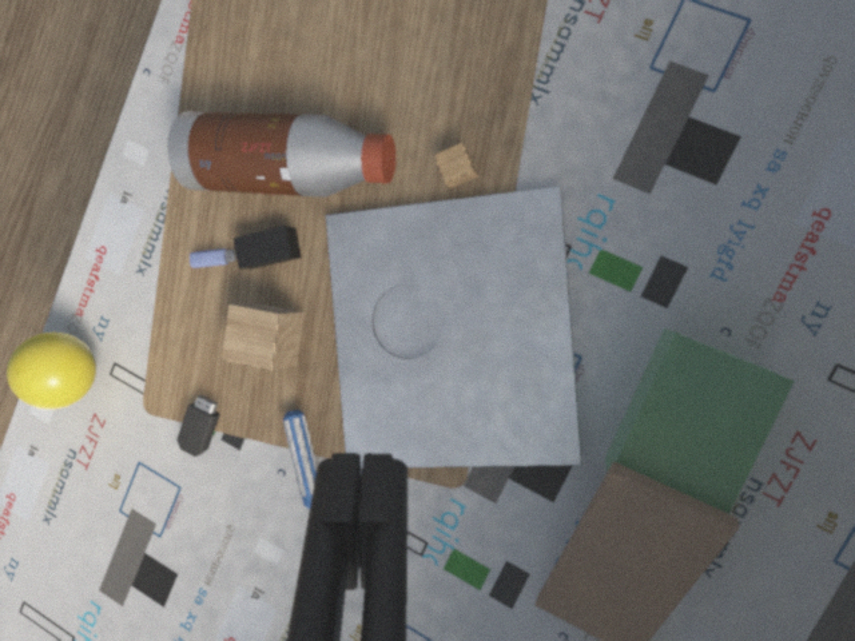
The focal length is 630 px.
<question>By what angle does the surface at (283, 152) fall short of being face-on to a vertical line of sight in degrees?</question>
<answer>8 degrees</answer>
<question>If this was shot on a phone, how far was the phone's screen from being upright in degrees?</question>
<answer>75 degrees</answer>
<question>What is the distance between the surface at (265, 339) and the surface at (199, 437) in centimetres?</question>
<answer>10.3 centimetres</answer>
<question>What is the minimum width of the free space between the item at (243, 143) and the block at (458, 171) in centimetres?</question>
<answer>2.7 centimetres</answer>
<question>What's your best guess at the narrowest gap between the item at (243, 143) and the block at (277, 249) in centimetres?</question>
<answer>2.0 centimetres</answer>
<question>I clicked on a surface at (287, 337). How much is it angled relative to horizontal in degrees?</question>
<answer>90 degrees</answer>
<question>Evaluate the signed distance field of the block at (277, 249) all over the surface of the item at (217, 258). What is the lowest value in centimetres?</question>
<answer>0.8 centimetres</answer>
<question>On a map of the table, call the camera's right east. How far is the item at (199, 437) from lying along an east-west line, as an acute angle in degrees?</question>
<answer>69 degrees</answer>
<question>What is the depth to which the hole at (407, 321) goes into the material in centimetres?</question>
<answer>0.4 centimetres</answer>
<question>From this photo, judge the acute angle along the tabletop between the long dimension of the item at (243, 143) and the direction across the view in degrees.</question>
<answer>5 degrees</answer>
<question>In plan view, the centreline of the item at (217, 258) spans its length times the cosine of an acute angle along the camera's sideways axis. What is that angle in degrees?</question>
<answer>5 degrees</answer>
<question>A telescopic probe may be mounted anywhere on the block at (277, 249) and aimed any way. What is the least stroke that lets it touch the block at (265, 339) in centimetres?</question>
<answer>2.4 centimetres</answer>
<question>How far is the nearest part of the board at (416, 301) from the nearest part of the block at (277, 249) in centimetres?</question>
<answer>2.4 centimetres</answer>
